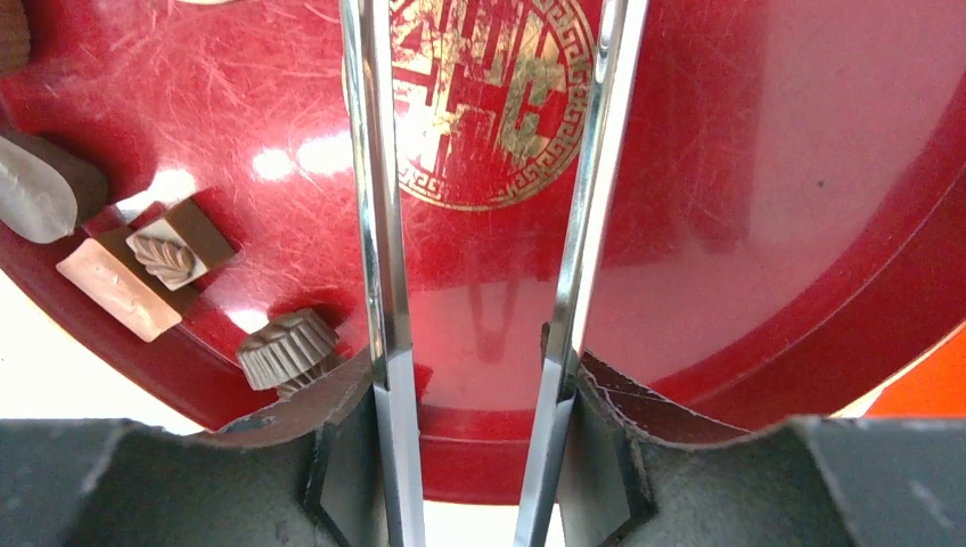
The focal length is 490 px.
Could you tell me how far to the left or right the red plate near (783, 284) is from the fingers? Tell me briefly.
10.1cm right, roughly.

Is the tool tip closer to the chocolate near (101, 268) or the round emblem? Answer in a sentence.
That's the round emblem.

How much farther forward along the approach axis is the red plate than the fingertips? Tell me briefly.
Something like 1.7cm.

